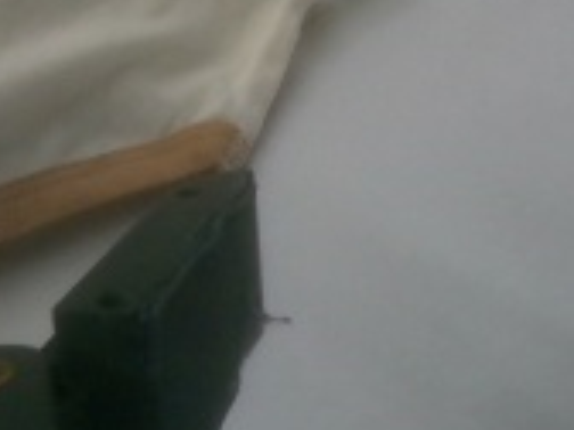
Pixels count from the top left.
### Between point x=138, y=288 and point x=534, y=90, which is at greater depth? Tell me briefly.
Of point x=138, y=288 and point x=534, y=90, the more distant from the viewpoint is point x=534, y=90.

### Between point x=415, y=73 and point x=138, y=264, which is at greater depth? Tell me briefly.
Of point x=415, y=73 and point x=138, y=264, the more distant from the viewpoint is point x=415, y=73.

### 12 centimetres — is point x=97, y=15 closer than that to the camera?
No.

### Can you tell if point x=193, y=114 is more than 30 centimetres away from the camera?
No.

